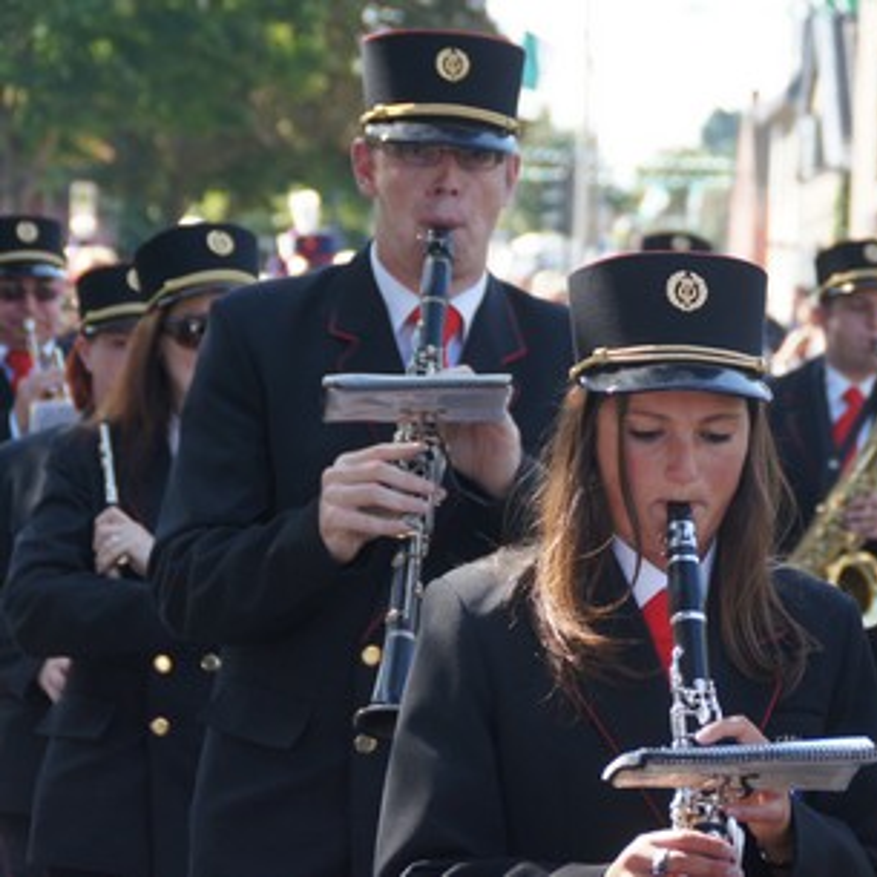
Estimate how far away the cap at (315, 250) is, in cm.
1850.0
